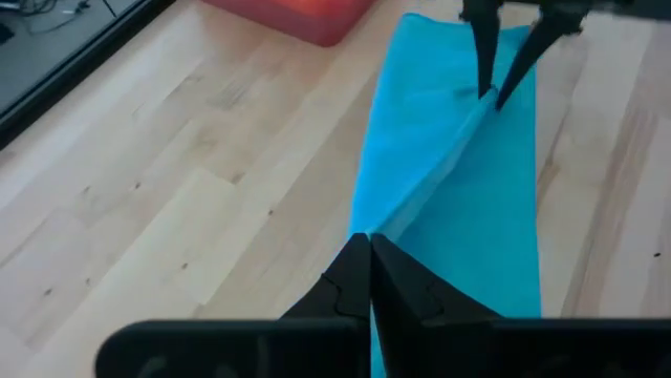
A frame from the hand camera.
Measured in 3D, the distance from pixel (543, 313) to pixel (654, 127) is 0.21 m.
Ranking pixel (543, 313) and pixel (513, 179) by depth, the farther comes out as pixel (513, 179).
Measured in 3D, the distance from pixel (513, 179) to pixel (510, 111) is 0.07 m.
